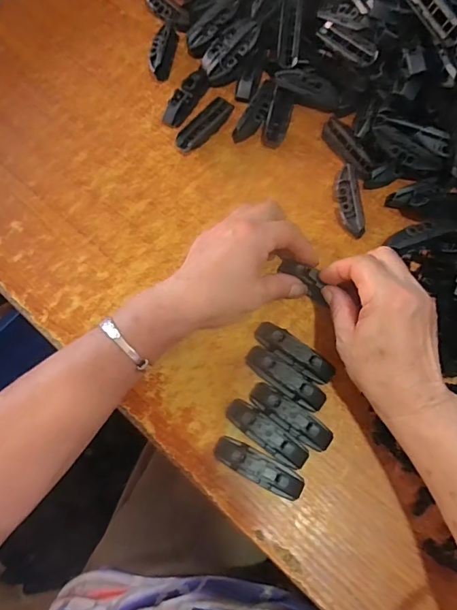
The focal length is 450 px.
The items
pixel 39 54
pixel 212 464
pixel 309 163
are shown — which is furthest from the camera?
pixel 39 54

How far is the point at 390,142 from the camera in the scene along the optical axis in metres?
0.41

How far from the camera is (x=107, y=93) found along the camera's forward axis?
482mm

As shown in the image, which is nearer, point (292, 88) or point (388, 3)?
point (388, 3)

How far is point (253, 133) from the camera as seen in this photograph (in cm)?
46.1

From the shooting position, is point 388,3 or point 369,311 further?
point 388,3

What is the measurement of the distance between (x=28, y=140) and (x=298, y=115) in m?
0.28

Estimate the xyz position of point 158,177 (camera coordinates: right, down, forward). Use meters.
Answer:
(-0.070, -0.128, 0.450)

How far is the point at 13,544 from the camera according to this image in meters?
0.82

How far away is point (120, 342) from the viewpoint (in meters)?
0.32

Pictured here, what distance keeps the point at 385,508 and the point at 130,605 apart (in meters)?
0.23

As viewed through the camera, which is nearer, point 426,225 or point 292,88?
point 426,225

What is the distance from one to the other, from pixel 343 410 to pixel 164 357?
159 mm

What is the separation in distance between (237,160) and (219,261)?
0.524ft

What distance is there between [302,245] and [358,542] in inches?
9.57

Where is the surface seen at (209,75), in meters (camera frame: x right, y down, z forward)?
(-0.020, -0.240, 0.467)

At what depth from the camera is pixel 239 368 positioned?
1.280 ft

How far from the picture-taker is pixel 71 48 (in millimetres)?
502

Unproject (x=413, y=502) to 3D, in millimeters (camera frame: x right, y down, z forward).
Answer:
(147, 157, 356)

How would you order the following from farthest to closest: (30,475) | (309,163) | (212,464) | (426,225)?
(309,163)
(426,225)
(212,464)
(30,475)

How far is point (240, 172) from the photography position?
45.4 centimetres

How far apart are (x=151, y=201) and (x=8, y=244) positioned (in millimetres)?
141

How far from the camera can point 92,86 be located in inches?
19.07
